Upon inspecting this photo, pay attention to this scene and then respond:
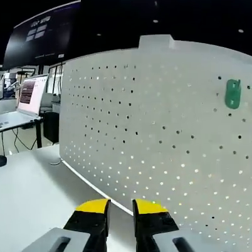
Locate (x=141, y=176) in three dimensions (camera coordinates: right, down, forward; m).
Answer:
(0.032, 0.104, 0.256)

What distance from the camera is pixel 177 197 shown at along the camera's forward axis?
0.21 m

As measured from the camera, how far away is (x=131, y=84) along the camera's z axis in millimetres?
251

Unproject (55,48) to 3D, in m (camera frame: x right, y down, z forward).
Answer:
(-0.315, -0.364, 0.466)

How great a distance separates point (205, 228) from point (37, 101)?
834 millimetres

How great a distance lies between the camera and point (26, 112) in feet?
2.06

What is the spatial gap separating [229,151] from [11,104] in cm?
458.3

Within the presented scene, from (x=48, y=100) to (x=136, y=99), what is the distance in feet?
12.73

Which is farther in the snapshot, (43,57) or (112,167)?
(43,57)

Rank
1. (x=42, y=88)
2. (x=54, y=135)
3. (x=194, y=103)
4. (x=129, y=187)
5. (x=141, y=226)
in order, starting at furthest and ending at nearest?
(x=54, y=135) > (x=42, y=88) > (x=129, y=187) > (x=194, y=103) > (x=141, y=226)

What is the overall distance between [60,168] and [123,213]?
268 mm

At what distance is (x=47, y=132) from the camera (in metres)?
2.34

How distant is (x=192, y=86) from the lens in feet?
0.60

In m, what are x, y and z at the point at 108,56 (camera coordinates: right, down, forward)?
(-0.038, -0.164, 0.278)

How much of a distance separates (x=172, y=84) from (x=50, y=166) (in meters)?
0.46

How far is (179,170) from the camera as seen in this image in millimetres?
208

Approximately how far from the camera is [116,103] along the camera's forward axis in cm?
27.7

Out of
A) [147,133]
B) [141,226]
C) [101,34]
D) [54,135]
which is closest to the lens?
[141,226]

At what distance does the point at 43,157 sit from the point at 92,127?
0.31 m

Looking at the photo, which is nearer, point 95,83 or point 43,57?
point 95,83

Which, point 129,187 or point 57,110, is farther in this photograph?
point 57,110

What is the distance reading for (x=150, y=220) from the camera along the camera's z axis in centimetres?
6.6

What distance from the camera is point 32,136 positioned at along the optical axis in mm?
2428
